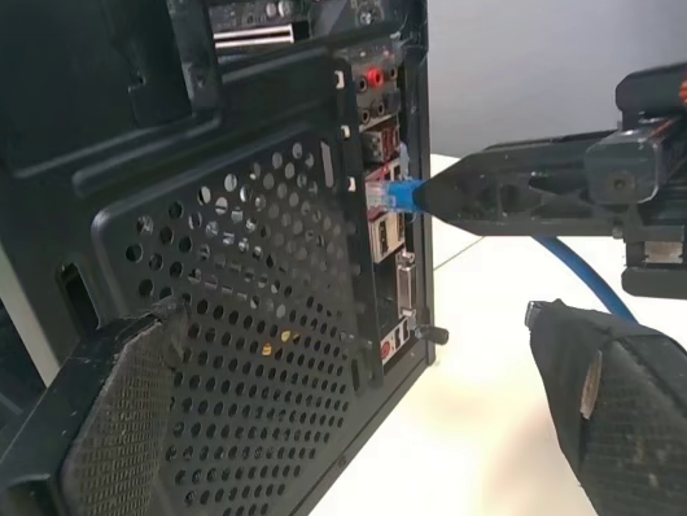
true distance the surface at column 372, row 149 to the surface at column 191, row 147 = 9.3 centimeters.
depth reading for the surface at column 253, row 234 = 16.3 centimeters.
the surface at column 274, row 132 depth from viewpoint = 16.2 centimeters.
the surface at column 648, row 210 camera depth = 13.8 centimeters.
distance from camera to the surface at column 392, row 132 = 22.2 centimeters.
